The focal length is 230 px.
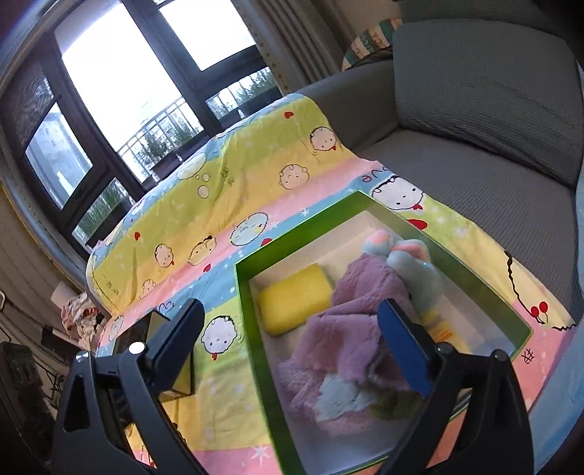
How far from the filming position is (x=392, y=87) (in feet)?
1.764

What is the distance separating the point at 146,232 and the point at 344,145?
2.037ft

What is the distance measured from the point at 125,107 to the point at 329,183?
1294mm

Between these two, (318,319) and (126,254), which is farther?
(126,254)

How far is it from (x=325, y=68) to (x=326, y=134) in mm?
603

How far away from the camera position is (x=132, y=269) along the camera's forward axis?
1.913 ft

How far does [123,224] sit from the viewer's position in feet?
1.987

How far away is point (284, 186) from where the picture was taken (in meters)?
0.563

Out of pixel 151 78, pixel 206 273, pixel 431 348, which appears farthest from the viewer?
pixel 151 78

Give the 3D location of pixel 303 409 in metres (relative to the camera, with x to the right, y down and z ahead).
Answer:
(0.008, 0.146, 0.152)

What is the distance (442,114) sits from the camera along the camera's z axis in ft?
1.267

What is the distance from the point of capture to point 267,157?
0.548 meters

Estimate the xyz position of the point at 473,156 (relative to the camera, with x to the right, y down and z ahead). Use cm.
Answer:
(38.6, -17.8, 34.2)

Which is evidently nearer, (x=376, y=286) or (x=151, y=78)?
(x=376, y=286)

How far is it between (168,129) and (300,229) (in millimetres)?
1227

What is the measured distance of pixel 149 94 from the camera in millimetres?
887

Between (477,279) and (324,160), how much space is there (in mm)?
487

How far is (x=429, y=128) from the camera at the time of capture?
0.458 m

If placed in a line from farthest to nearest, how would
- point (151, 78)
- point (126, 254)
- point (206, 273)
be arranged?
point (151, 78)
point (126, 254)
point (206, 273)

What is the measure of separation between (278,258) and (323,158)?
354mm

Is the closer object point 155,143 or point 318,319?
point 318,319

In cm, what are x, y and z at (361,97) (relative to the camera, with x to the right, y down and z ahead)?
(19.9, -41.5, 54.4)

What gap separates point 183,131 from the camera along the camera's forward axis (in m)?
1.093
